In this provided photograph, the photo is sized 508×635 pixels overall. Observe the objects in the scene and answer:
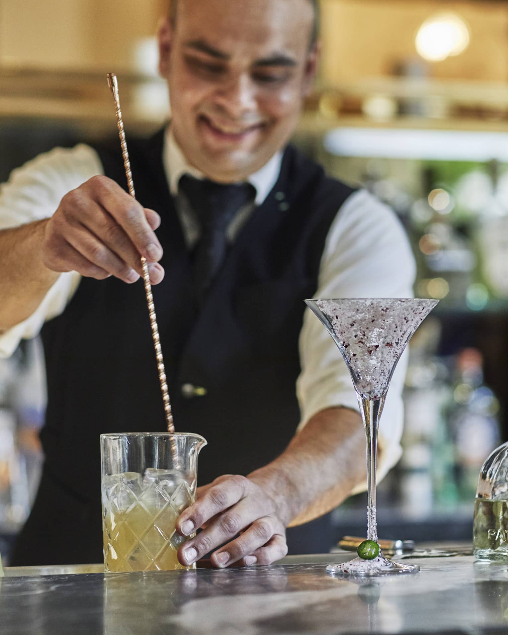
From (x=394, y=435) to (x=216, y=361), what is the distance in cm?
38

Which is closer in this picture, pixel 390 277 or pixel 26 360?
pixel 390 277

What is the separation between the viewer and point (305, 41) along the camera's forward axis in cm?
160

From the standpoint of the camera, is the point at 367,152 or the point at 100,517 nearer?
the point at 100,517

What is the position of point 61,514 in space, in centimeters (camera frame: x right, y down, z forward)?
(-37, 38, 164)

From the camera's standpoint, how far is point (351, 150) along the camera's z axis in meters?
2.83

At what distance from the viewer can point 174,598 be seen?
0.69m

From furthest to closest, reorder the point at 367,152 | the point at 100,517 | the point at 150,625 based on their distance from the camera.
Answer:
the point at 367,152
the point at 100,517
the point at 150,625

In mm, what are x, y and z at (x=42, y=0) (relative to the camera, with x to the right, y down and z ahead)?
(-604, -907, 2445)

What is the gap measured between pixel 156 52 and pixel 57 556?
1.46 metres

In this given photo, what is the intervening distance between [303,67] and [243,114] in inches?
7.0

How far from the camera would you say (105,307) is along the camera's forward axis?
5.51 feet

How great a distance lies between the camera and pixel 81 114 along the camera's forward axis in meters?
2.49

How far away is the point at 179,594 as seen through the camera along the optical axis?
705 millimetres

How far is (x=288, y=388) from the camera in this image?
1.66 m

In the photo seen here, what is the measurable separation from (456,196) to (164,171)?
1.48 metres

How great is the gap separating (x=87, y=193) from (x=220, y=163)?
0.67 m

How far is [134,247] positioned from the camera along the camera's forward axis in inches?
37.6

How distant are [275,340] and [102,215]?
0.74 meters

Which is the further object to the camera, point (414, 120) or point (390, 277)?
point (414, 120)

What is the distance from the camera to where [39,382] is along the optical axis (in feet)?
8.34

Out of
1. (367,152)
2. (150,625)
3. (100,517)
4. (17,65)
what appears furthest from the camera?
(367,152)

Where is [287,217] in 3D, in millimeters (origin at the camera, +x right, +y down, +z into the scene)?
(68, -200, 1715)
